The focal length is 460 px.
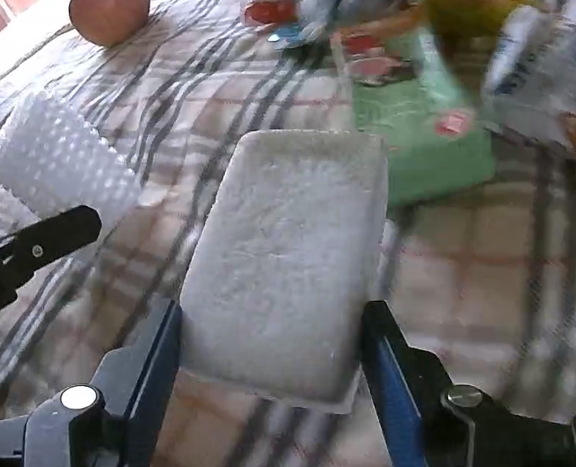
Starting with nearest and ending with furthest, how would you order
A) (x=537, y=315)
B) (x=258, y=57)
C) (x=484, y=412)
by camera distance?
(x=484, y=412) → (x=537, y=315) → (x=258, y=57)

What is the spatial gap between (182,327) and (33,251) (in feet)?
0.36

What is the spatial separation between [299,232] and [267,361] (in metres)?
0.03

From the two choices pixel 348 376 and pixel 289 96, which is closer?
pixel 348 376

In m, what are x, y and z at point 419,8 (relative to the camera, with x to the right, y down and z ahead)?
(0.062, -0.103, 0.187)

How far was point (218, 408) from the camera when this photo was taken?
0.16 metres

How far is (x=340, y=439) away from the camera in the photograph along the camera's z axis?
0.13m

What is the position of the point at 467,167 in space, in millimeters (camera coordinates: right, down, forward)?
(66, -23, 157)

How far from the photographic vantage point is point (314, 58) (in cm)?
26.0

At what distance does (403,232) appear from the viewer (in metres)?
0.17

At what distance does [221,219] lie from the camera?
0.12m

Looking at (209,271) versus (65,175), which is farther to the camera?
(65,175)

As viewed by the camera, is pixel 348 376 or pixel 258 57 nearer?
pixel 348 376

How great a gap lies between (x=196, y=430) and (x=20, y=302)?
0.16 metres

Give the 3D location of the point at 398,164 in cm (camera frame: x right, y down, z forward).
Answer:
(3.9, -2.4, 15.8)

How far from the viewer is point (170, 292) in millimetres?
200

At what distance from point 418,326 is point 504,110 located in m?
0.08

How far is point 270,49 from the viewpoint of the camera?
0.29m

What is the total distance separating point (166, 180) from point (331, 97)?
0.329 ft

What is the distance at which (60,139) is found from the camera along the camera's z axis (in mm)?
195

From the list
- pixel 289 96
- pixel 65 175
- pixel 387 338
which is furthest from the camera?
pixel 289 96

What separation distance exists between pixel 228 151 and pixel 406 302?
13.0 cm

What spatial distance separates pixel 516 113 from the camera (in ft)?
0.48
